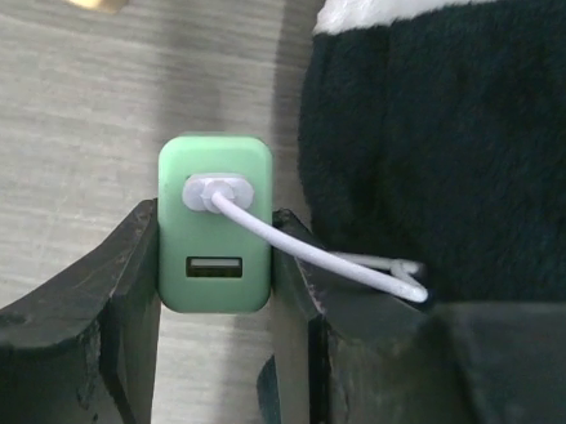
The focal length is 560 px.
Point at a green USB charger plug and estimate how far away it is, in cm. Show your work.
Position in the image: (213, 254)
Endpoints: (215, 134), (215, 312)
Size in pixels = 312 - 134 = 178 px
Real size ≈ 3.9 cm
Depth = focal length · real size / size in pixels = 560 · 3.9 / 178 = 12.3 cm
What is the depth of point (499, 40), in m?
0.11
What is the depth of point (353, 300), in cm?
8.4
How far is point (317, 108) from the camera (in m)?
0.18
